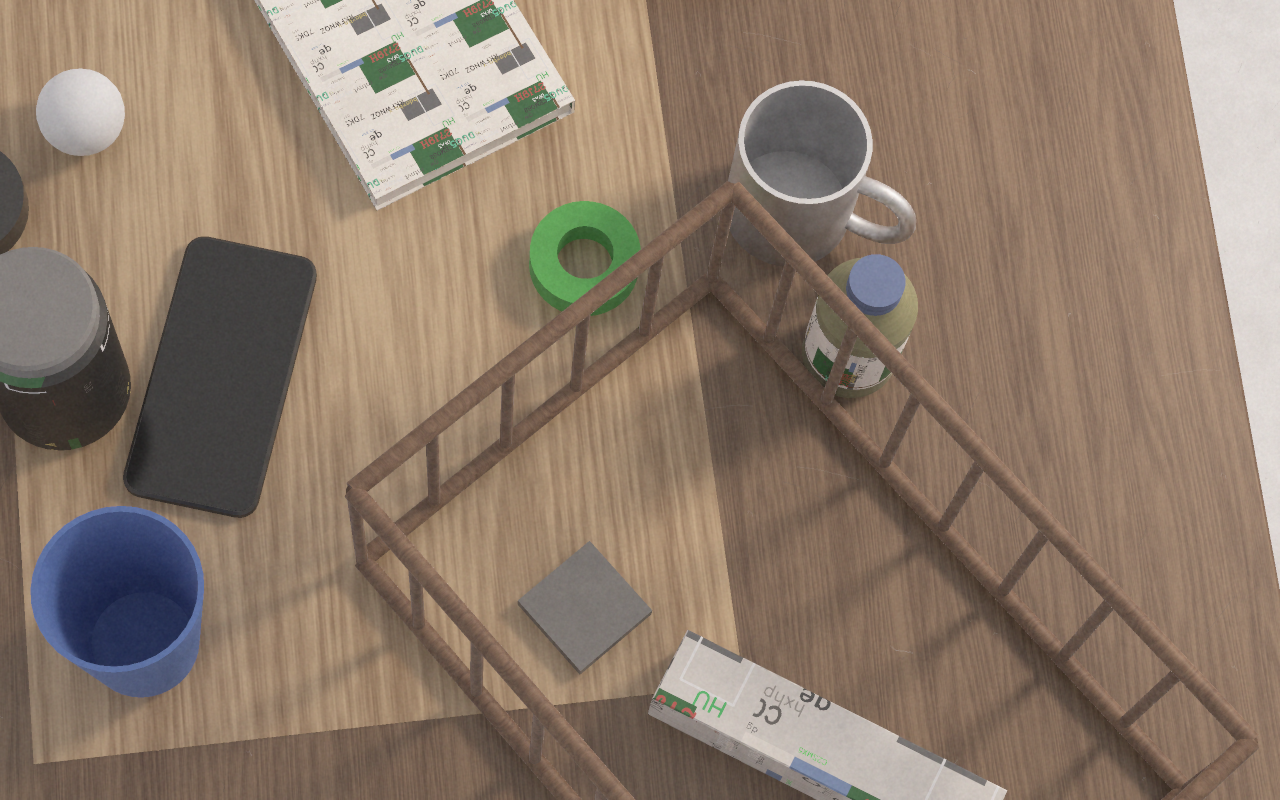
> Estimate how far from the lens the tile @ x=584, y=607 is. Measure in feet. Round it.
5
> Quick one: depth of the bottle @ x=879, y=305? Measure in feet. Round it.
5
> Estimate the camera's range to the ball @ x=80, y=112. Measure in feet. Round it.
5
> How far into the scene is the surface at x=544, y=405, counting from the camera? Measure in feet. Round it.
5
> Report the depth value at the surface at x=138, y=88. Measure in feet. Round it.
5
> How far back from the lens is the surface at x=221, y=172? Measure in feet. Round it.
5
